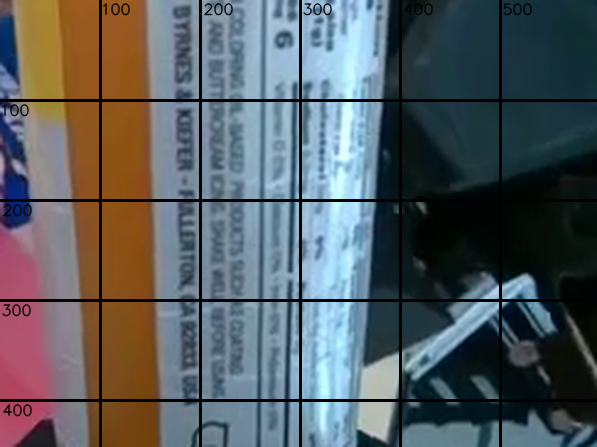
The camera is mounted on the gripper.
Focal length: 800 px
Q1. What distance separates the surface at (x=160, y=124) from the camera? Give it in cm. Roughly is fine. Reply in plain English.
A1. The depth is 6cm.

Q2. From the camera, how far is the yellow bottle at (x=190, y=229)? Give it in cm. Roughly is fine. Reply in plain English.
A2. The yellow bottle at (x=190, y=229) sits about 7cm away.

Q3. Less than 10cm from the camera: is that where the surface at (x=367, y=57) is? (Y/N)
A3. Y

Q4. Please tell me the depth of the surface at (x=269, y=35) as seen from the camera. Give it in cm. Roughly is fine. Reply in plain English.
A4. Somewhere near 7cm.

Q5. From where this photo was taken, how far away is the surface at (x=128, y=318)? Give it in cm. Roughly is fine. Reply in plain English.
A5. It's 7cm away.

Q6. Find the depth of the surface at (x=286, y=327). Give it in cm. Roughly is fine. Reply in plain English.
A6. That's 7cm.

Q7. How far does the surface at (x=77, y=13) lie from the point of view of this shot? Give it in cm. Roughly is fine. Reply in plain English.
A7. Close to 6cm.

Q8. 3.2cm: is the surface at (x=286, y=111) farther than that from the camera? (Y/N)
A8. Y

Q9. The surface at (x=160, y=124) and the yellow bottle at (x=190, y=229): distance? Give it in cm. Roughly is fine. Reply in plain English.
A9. Close to 1cm.

